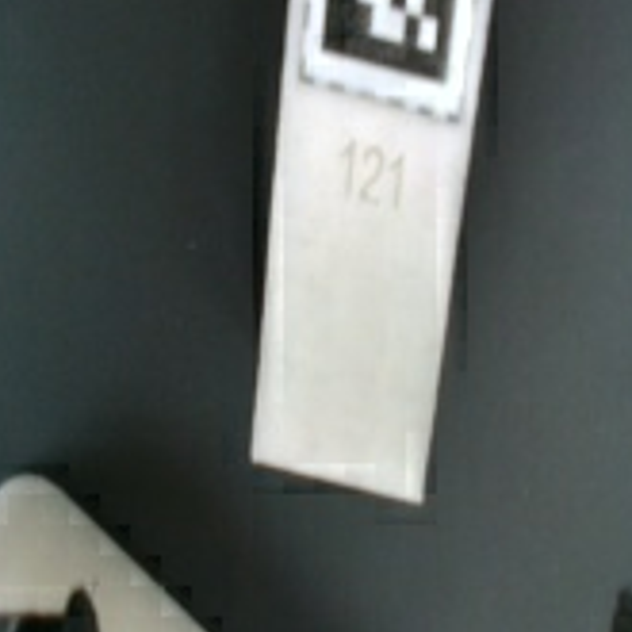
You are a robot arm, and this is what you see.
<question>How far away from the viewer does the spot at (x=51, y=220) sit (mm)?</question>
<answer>128 mm</answer>
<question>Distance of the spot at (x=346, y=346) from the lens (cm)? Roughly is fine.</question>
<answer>10 cm</answer>
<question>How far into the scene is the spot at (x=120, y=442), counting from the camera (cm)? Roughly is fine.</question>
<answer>14 cm</answer>
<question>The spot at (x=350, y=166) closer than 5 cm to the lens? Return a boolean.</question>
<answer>false</answer>
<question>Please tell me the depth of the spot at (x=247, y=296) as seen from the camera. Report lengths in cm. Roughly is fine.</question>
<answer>13 cm</answer>
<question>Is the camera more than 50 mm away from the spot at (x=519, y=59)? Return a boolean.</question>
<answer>true</answer>
